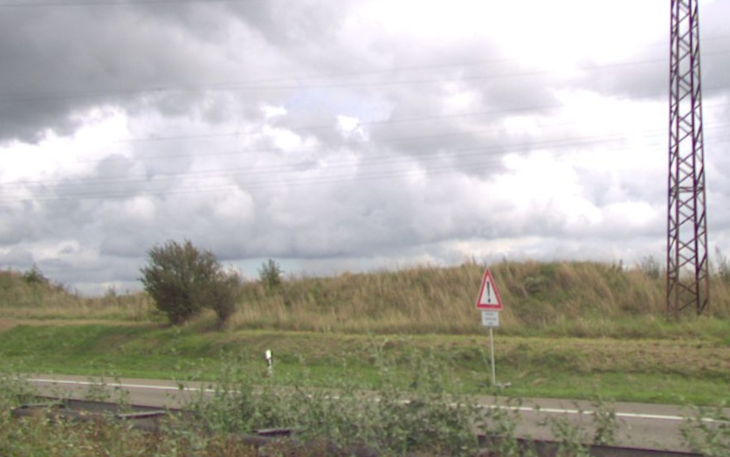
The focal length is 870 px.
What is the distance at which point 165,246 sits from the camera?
120ft

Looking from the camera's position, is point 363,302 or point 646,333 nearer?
point 646,333

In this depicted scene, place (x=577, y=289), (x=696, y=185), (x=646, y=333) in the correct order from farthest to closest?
1. (x=577, y=289)
2. (x=696, y=185)
3. (x=646, y=333)

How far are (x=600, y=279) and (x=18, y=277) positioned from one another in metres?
64.0

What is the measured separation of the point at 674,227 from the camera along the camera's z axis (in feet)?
82.5

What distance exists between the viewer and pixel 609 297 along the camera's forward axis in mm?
29876

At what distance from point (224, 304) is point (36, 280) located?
48.6 m

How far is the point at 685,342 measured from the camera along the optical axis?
845 inches

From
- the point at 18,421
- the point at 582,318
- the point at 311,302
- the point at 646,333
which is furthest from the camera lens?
the point at 311,302

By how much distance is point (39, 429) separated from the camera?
30.5ft

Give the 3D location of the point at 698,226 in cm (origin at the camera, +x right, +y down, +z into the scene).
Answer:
(979, -7, 2507)

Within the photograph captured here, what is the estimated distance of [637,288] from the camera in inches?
1171

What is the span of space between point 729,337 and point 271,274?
28.4m

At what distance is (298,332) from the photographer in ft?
106

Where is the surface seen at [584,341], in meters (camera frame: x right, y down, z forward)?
(6.18, 3.06, 23.89)

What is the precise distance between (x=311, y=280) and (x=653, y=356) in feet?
80.8

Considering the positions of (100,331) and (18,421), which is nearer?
(18,421)

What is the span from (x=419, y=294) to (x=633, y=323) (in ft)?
32.3

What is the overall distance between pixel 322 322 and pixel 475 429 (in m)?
27.2

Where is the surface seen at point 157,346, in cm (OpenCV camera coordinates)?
(-820, 462, 3510)

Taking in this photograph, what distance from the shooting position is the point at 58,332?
4319 cm

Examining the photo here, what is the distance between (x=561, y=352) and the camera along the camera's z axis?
21904mm

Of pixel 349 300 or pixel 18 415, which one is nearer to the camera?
pixel 18 415
